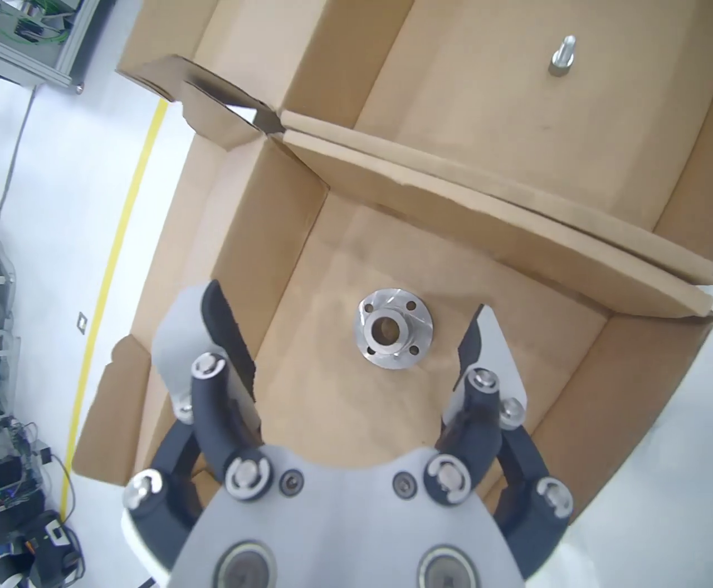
the brown cardboard box near (312, 290) depth:
217 mm
shiny round metal flange (x, y):
(395, 336)
